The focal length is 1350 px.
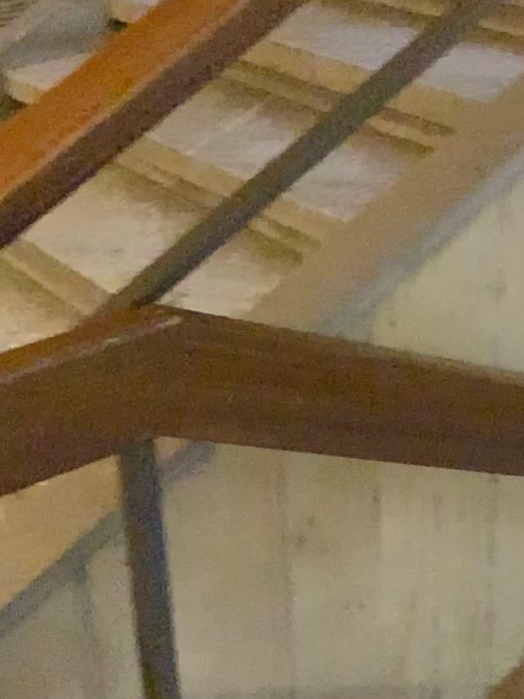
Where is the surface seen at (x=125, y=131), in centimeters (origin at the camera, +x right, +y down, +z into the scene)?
(-14, -22, 137)

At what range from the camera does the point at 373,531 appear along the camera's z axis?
1760mm

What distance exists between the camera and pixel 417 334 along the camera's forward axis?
1673 millimetres

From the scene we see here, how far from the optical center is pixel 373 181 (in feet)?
8.59

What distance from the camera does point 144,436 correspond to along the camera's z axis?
4.14 ft

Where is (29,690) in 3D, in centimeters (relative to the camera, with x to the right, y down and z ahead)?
(-26, 39, 152)

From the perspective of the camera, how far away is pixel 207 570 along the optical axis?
1.62 metres

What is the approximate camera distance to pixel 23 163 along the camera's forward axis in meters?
1.33

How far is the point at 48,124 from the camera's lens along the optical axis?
4.45 feet

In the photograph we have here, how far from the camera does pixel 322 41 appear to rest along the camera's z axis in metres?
2.94

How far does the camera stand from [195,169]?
2975 millimetres
